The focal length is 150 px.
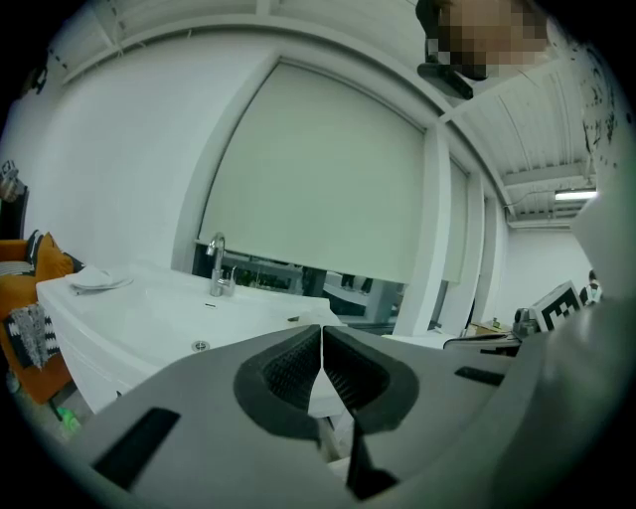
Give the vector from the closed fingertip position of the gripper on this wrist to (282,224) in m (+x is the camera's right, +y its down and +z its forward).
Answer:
(-0.189, -0.241, 0.699)

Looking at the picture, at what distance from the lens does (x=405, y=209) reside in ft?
3.483

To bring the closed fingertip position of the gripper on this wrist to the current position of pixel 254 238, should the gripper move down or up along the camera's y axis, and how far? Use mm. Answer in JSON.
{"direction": "up", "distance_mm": 162}

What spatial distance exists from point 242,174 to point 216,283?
59.5 cm

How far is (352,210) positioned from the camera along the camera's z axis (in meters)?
0.921

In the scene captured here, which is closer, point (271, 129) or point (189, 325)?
point (189, 325)

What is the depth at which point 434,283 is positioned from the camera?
41.09 inches

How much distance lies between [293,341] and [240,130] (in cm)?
109.9

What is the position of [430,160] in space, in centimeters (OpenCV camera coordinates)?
(108.8, -92.6, 107.7)

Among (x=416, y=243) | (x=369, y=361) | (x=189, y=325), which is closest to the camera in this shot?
(x=369, y=361)

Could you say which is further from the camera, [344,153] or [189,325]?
[344,153]

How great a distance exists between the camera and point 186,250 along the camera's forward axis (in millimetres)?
624

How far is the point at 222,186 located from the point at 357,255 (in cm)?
90.1

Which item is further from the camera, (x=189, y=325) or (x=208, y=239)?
(x=208, y=239)

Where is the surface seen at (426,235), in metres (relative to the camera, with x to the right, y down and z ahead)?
(0.916, -0.192, 1.076)

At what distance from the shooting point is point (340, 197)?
891 millimetres

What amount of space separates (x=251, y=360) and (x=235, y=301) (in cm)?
58.4

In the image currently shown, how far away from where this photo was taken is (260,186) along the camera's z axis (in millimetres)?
756

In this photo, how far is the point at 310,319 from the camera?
1.553 feet

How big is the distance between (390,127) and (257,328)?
1.672 meters

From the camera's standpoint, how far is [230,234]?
28.94 inches

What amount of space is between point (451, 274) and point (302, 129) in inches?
82.25

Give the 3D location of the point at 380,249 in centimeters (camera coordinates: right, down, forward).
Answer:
(45.2, -6.5, 101.0)

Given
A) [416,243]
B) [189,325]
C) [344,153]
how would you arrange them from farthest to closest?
1. [416,243]
2. [344,153]
3. [189,325]

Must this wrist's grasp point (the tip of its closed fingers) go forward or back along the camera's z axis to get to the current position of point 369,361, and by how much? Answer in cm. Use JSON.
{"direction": "back", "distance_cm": 4.9}

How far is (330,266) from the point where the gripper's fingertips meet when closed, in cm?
80.7

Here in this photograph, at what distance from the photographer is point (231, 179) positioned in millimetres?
707
